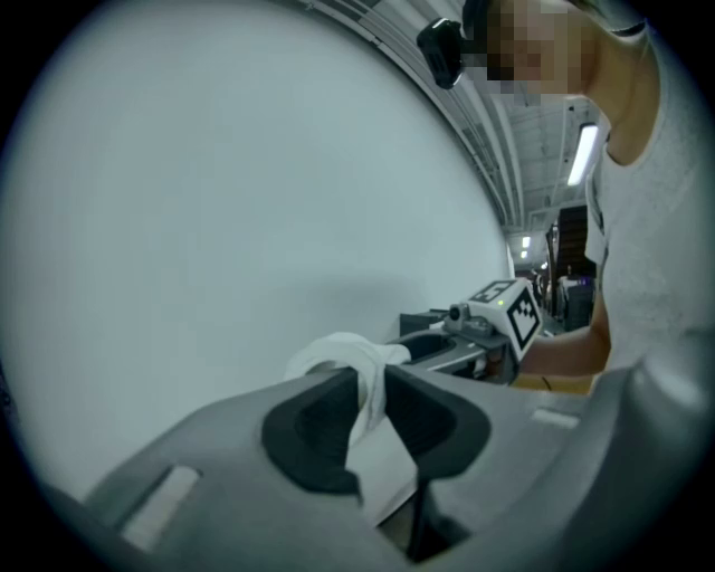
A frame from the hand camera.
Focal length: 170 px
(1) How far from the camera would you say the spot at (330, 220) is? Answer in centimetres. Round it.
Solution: 29
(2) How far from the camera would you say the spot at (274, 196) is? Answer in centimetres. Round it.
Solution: 22
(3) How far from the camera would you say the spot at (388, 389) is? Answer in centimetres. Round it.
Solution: 10
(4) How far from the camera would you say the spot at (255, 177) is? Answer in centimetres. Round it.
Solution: 20
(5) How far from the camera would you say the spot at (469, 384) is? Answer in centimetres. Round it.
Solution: 7
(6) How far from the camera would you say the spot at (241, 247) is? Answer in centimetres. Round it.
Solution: 19
